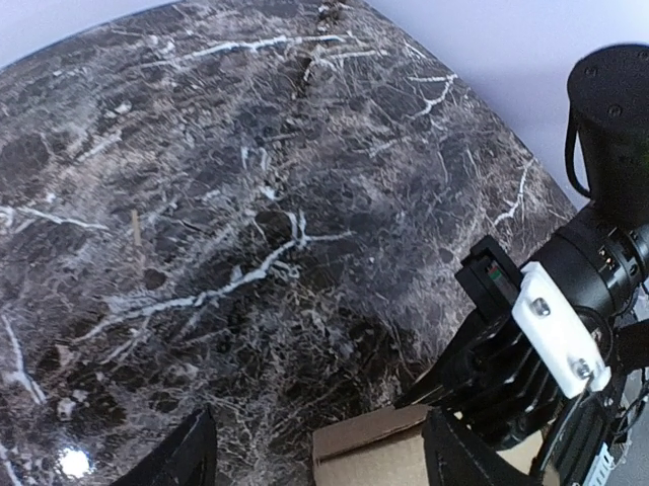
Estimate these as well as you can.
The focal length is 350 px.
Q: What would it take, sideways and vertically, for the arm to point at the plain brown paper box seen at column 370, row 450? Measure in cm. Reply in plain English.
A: Shift 2.0 centimetres to the right and 4.0 centimetres down.
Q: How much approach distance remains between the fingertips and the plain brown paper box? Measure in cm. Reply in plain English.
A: Roughly 1.7 centimetres ahead of the tips.
